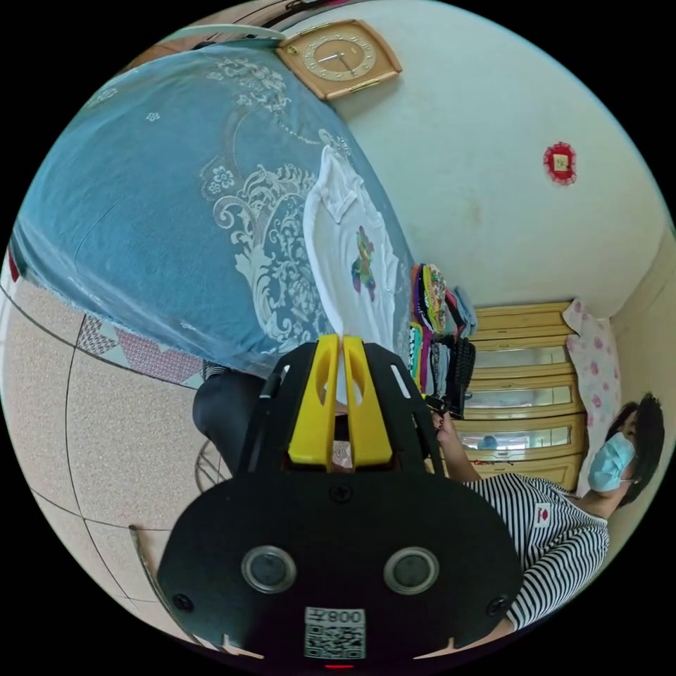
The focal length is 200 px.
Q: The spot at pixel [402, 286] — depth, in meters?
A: I'd estimate 1.608 m.
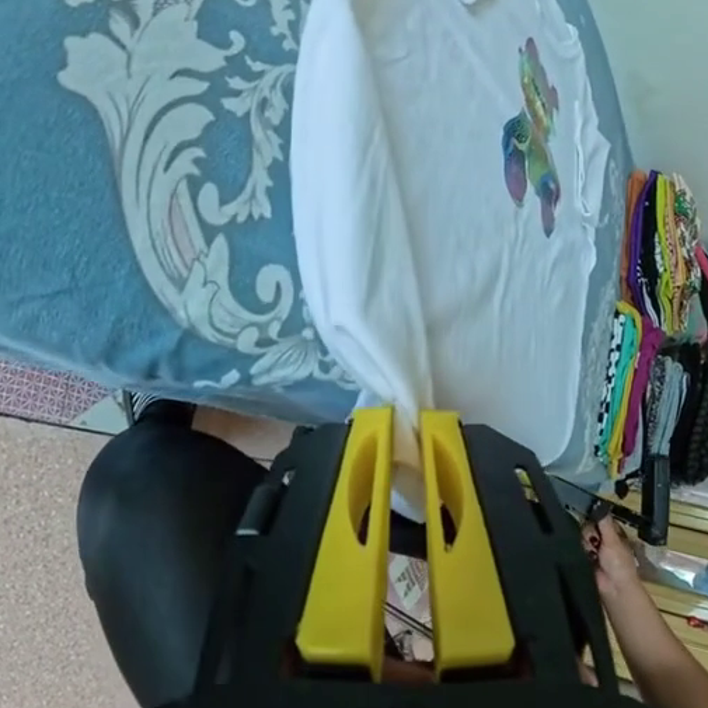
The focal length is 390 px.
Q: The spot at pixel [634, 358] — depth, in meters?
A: I'd estimate 1.203 m.
